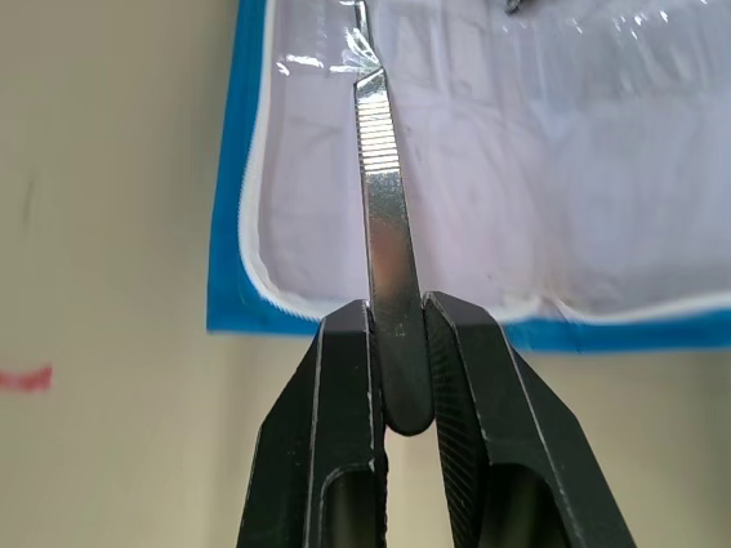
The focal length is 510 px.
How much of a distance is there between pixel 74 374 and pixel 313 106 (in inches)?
3.67

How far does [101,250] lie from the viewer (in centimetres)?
12.5

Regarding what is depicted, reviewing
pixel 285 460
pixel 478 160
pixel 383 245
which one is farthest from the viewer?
pixel 478 160

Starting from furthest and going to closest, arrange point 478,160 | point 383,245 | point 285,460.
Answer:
point 478,160, point 383,245, point 285,460

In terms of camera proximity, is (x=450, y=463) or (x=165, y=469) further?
(x=165, y=469)

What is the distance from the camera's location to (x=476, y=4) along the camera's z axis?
0.544 feet

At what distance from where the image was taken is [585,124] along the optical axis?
0.545 feet

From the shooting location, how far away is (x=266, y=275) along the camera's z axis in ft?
0.430

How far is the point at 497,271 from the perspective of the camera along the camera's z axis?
142mm

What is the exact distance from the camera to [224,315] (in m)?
0.128

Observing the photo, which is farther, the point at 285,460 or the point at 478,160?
the point at 478,160

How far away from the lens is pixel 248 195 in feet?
0.425

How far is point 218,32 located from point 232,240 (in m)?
0.064

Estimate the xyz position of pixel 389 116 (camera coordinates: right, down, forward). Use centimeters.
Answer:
(0.6, -4.2, 13.4)

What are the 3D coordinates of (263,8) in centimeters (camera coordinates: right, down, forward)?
(-3.0, -7.9, 14.8)

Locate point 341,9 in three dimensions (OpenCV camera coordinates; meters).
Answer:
(-0.007, -0.080, 0.152)

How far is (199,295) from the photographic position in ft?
0.416

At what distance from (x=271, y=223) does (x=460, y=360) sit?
75 millimetres

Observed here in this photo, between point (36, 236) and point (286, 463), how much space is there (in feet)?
0.333

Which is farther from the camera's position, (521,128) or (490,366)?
(521,128)

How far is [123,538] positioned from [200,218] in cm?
7.9

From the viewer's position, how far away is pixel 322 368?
0.072 metres

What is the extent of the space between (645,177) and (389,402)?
0.131 m
